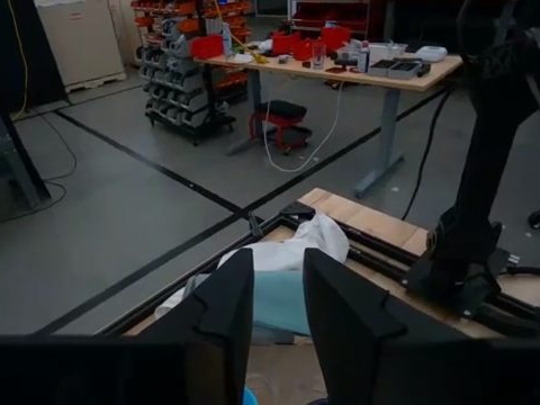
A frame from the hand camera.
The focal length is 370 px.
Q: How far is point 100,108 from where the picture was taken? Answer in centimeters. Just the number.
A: 457.5
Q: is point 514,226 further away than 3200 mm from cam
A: no
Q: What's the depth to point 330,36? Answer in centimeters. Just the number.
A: 273.6
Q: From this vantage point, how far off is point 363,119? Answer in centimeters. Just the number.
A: 389.7
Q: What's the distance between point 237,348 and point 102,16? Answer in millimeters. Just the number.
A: 6283
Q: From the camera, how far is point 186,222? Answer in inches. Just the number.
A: 96.4
